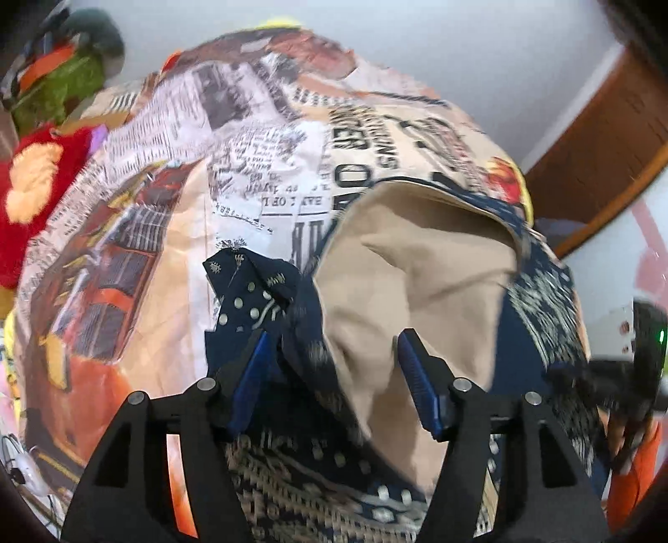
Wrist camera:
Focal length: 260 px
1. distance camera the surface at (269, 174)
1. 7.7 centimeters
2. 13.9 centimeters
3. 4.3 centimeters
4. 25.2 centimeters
4
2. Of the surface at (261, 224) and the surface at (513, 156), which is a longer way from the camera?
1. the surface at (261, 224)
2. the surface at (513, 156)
2
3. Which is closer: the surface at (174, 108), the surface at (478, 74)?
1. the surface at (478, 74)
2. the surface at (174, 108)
2
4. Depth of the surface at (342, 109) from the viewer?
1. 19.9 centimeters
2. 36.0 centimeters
2
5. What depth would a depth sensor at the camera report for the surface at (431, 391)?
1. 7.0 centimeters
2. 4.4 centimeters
1
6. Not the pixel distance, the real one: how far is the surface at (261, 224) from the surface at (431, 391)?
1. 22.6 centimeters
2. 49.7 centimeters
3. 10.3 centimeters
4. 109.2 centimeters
1
